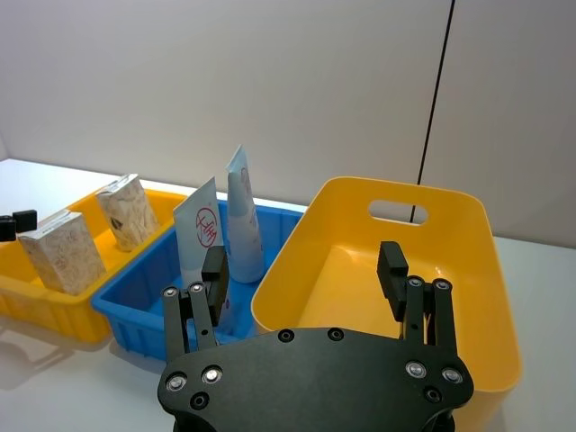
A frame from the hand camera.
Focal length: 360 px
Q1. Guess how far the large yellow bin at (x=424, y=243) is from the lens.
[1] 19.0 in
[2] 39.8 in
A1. [1] 19.0 in

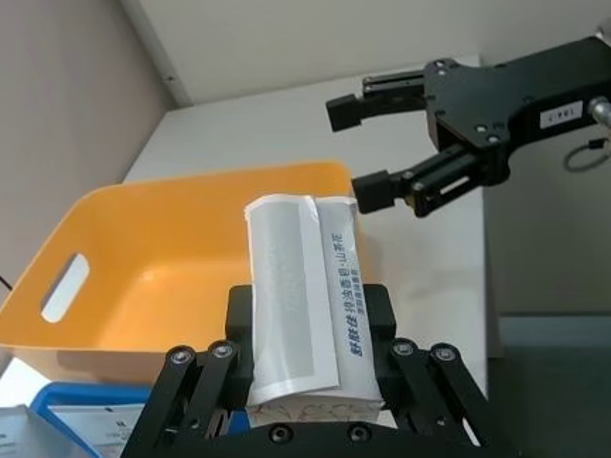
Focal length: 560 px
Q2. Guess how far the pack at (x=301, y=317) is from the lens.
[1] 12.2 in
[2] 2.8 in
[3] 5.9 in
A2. [3] 5.9 in

